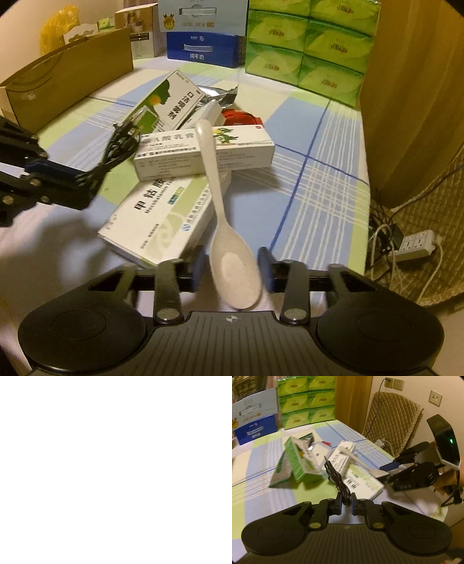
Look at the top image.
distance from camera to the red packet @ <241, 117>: 0.277 meters.
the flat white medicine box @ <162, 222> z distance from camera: 0.162 meters.
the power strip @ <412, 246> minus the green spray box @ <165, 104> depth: 0.204 meters.
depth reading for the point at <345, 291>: 0.064 meters.
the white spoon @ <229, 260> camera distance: 0.138 meters.
